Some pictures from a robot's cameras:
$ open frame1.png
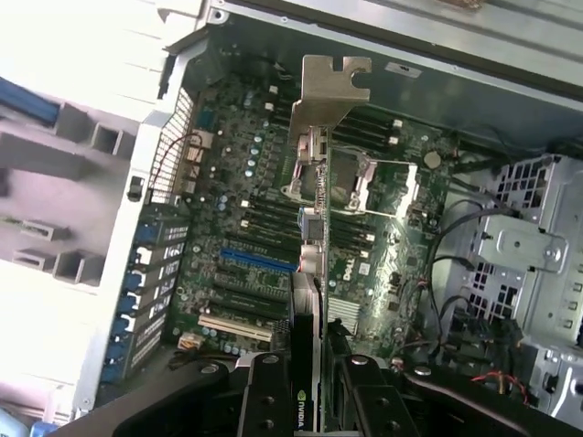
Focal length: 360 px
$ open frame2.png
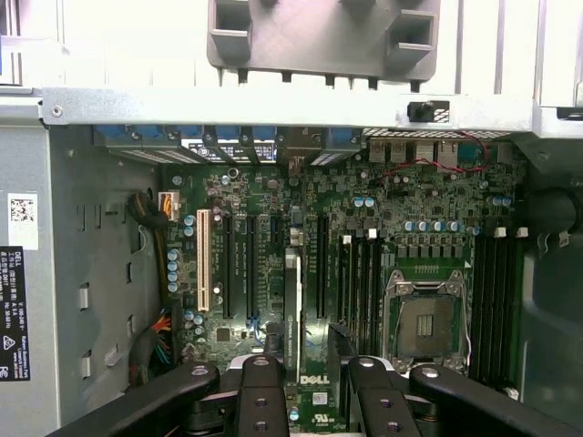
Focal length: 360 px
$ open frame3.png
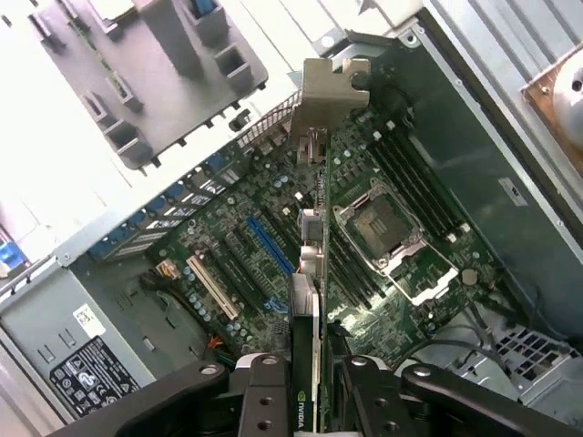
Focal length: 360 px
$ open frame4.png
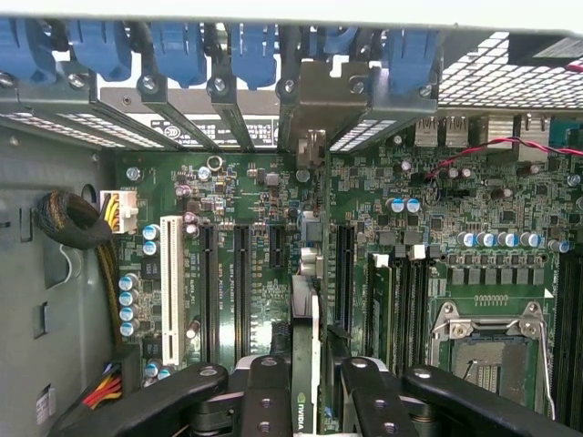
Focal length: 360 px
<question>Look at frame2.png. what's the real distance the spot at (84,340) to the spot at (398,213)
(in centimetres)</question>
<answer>~25.3 cm</answer>
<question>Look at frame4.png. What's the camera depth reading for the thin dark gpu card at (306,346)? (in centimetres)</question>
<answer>~13.4 cm</answer>
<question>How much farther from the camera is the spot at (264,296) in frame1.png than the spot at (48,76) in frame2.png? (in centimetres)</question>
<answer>10.5 cm</answer>
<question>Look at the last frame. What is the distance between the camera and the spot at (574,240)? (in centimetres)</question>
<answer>~22.4 cm</answer>
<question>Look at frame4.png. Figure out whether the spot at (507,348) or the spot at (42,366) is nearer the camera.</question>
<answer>the spot at (42,366)</answer>
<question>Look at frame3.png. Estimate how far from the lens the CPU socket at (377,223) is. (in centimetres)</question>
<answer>~42.4 cm</answer>
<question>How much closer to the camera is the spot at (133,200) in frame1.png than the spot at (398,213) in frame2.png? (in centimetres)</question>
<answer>4.8 cm</answer>
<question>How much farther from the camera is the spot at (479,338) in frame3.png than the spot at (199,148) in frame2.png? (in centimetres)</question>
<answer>23.0 cm</answer>
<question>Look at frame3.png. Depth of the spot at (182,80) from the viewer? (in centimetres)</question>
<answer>~43.3 cm</answer>
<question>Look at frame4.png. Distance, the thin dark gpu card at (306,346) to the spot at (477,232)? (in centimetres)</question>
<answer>~14.8 cm</answer>
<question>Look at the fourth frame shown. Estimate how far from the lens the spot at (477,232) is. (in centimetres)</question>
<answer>~22.3 cm</answer>
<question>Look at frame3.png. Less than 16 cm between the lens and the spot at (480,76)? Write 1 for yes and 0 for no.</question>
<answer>0</answer>
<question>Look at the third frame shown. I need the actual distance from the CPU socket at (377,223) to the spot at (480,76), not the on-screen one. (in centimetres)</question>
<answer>~19.2 cm</answer>
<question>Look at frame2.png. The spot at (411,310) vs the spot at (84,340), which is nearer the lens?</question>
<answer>the spot at (84,340)</answer>
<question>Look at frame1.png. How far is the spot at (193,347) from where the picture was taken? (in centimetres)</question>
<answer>~38.7 cm</answer>
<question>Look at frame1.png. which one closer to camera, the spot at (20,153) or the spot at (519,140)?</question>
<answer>the spot at (20,153)</answer>
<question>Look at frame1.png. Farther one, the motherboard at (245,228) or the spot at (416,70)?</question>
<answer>the motherboard at (245,228)</answer>
